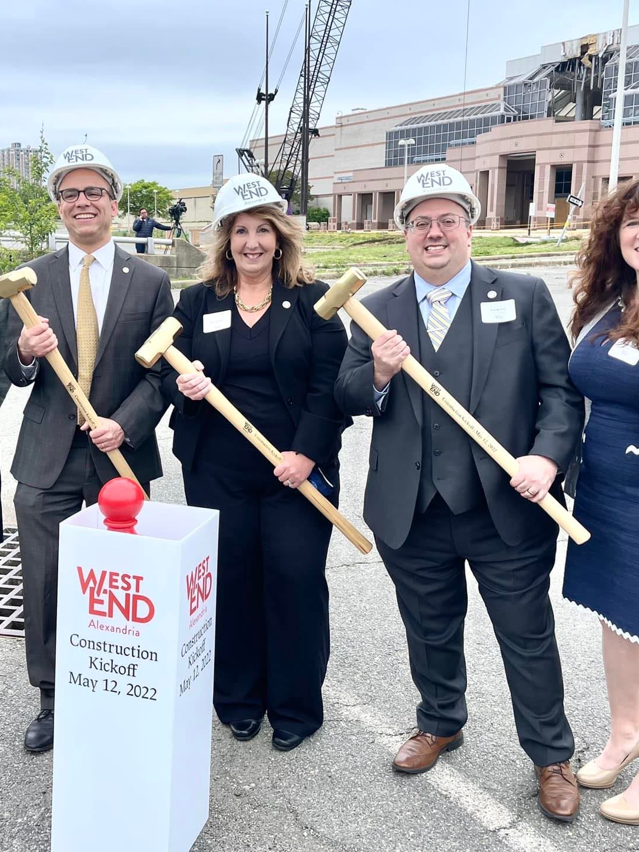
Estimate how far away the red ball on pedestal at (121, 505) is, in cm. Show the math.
Endpoints: (122, 477), (122, 532)
Real size ≈ 16.1 cm
Size in pixels = 532 - 477 = 55 px
Focal length ≈ 880 px
Depth = focal length × real size / size in pixels = 880 × 16.1 / 55 = 257.6 cm
